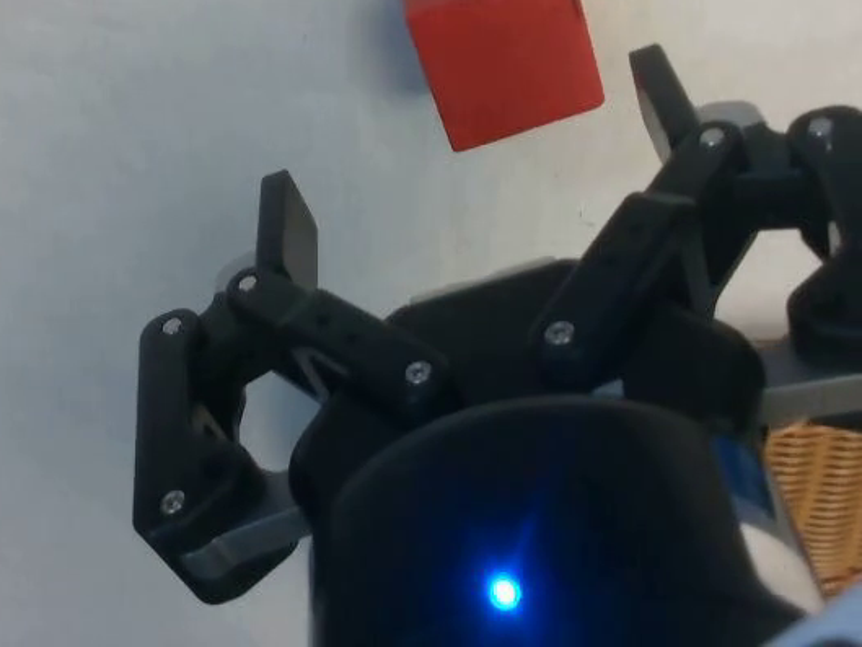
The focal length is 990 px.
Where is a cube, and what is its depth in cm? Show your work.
Pixel: (494, 10)
Edges: (420, 58), (581, 4)
Apparent size = √((581 - 420)² + (58 - 4)²) = 170 px
True size ≈ 4.7 cm
Distance from the camera = focal length · true size / apparent size = 990 · 4.7 / 170 = 27.4 cm
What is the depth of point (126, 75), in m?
0.35
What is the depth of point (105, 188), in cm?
38.2
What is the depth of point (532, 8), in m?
0.28
